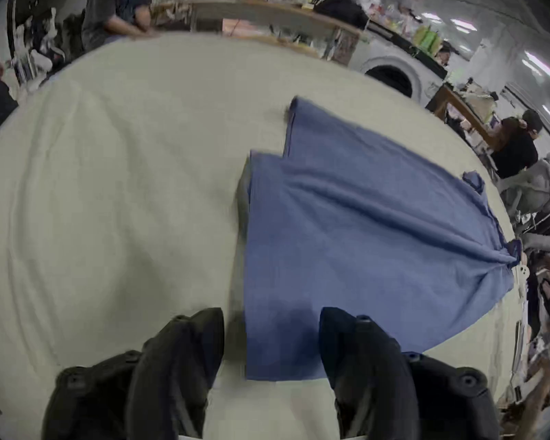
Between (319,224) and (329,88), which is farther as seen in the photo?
(329,88)

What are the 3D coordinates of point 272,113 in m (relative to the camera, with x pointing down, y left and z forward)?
(-0.132, 0.002, 0.220)

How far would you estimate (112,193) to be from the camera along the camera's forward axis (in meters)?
0.123

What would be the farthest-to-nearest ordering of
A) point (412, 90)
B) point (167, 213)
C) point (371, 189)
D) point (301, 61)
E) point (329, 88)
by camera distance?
point (412, 90) → point (301, 61) → point (329, 88) → point (371, 189) → point (167, 213)

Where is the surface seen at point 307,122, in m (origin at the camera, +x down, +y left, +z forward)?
(-0.119, -0.040, 0.217)

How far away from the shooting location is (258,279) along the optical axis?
12.9 cm

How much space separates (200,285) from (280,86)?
1.000ft

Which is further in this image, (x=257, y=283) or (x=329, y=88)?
(x=329, y=88)

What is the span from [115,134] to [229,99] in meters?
0.142

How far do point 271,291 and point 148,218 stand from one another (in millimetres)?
104

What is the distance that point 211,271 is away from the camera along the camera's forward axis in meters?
0.124

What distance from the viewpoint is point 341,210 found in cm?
17.9

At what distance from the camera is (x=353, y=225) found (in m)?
0.176

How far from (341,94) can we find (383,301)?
0.375 meters

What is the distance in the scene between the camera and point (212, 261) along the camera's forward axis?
0.417ft

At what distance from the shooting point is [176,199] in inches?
5.41

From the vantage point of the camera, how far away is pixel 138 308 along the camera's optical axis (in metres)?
0.099

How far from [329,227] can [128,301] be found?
16.8 cm

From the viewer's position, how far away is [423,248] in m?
0.191

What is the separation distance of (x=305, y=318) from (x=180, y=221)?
115 millimetres

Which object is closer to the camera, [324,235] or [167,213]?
[167,213]

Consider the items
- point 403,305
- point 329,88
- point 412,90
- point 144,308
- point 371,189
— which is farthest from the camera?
point 412,90

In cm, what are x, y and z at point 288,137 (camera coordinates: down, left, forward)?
(-9.0, -1.5, 20.2)
